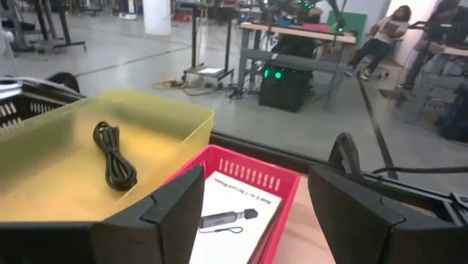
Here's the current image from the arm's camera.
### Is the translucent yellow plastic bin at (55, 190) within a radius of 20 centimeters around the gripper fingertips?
Nope.

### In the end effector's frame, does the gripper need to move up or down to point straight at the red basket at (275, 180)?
Down.

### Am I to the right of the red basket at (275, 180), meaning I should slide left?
Nope.

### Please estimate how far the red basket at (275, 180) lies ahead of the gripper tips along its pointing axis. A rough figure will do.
5 inches.

